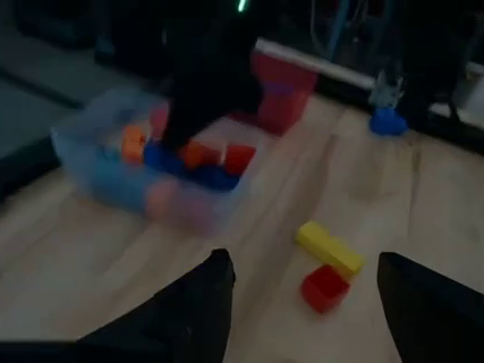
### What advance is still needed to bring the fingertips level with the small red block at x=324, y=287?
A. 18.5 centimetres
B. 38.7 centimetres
A

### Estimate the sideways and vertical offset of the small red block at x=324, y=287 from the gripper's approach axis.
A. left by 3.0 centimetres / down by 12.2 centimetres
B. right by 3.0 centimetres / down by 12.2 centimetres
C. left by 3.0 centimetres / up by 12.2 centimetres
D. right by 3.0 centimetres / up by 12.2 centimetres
B

